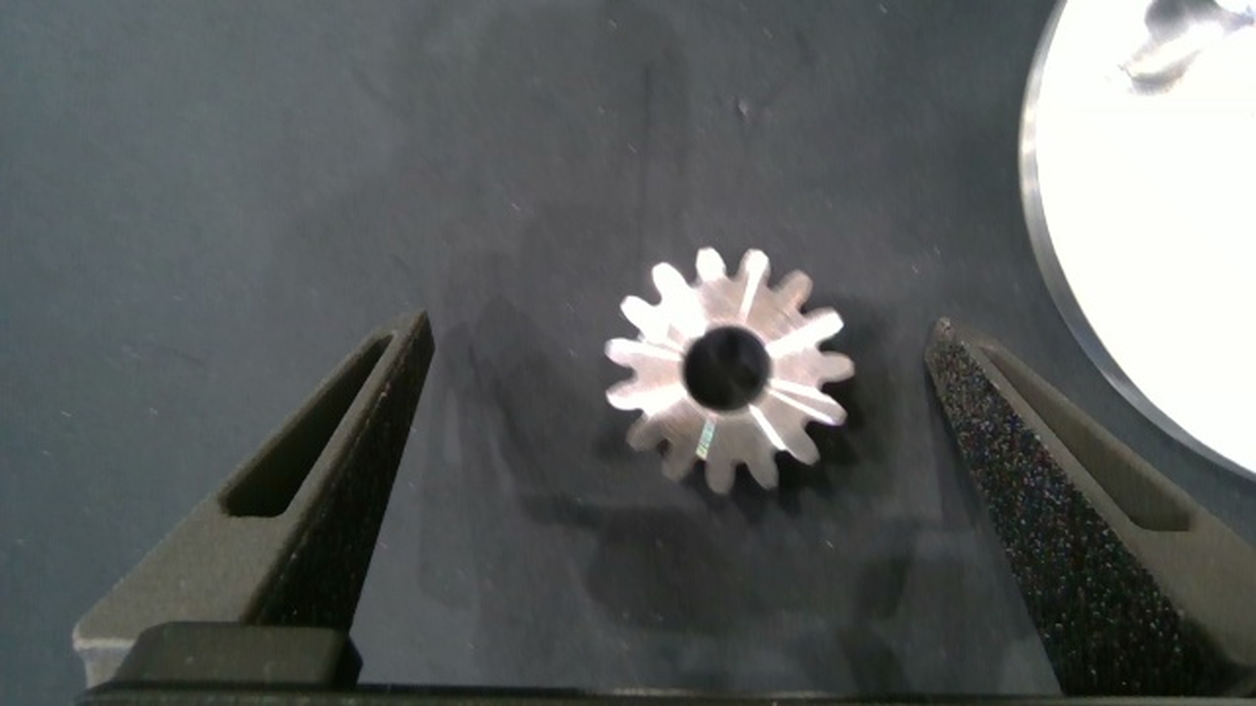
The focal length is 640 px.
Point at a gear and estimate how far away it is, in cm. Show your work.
Pixel: (731, 365)
Edges: (634, 371), (852, 371)
Size in the image = 852 - 634 = 218 px
Real size ~ 3.7 cm
Distance from the camera = focal length * real size / size in the image = 640 * 3.7 / 218 = 10.9 cm
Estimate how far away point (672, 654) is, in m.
0.134
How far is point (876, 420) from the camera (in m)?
0.129
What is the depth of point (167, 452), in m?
0.148
